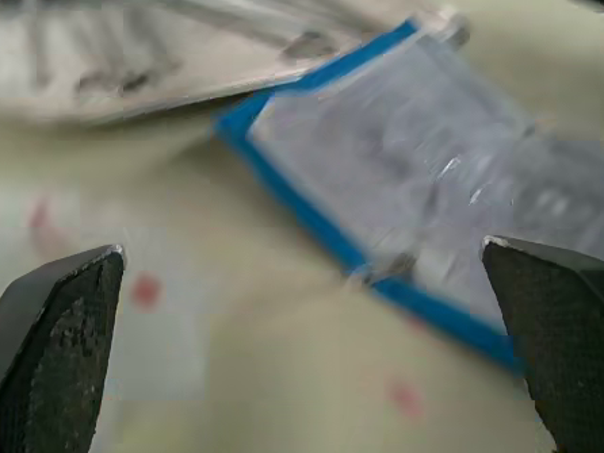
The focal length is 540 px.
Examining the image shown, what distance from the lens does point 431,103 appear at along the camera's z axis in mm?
272

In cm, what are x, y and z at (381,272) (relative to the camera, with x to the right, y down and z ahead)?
(2.7, 1.6, 18.9)

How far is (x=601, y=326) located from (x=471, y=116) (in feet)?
0.726

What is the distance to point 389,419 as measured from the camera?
0.156m

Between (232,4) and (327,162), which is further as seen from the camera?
(232,4)

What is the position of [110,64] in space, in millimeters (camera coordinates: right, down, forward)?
(-100, -85, 267)

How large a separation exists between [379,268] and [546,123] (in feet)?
0.603

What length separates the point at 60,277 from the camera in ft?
0.241

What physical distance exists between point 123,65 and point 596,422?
10.19 inches

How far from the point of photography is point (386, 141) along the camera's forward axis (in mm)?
247

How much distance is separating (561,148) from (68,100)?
0.246 metres

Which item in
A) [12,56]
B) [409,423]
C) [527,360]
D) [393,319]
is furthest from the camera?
[12,56]

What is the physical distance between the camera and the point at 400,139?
0.823 ft

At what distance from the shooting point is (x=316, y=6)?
37.7 centimetres

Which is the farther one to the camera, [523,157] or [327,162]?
[523,157]

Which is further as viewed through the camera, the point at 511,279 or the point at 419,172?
the point at 419,172

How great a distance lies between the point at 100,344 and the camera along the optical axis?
0.284ft

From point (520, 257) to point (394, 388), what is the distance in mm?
83

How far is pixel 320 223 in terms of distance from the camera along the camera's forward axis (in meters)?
0.195

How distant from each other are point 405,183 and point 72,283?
0.576 ft

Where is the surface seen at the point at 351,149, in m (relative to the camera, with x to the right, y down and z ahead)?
(0.021, -0.034, 0.233)

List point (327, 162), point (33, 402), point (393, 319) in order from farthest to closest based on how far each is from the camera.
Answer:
1. point (327, 162)
2. point (393, 319)
3. point (33, 402)

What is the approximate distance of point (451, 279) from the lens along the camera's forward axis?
0.193 m
